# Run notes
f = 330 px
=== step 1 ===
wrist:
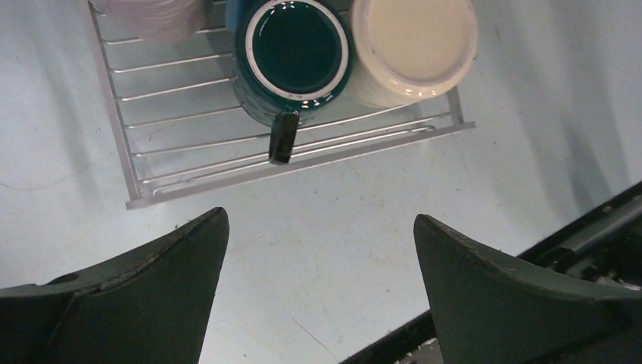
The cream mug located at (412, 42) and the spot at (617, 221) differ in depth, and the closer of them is the cream mug located at (412, 42).
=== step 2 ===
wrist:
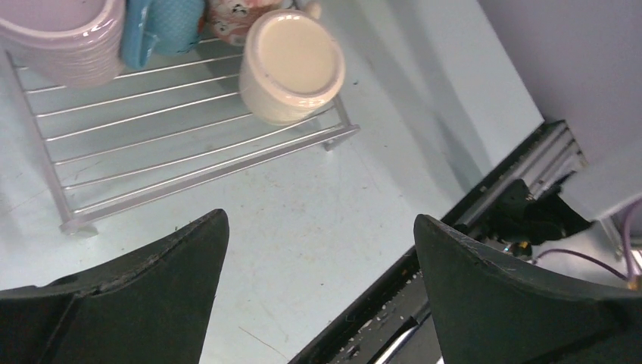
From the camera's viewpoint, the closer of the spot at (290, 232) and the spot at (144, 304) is the spot at (144, 304).
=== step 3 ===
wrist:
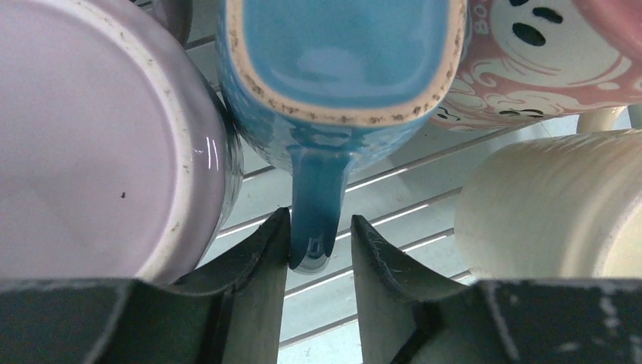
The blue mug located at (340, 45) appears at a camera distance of 6.6 cm.
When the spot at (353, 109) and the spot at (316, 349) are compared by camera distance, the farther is the spot at (316, 349).
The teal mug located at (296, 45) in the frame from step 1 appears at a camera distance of 21.7 cm.
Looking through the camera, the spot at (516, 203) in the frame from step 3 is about 12.9 cm away.
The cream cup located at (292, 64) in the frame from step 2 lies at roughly 31.3 cm from the camera.
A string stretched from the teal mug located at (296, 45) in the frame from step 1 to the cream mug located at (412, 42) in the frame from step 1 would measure 8.6 cm.
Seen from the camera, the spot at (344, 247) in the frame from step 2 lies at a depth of 44.5 cm.
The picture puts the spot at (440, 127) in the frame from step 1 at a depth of 38.6 cm.
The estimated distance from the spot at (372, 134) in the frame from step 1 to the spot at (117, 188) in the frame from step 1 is 26.6 cm.
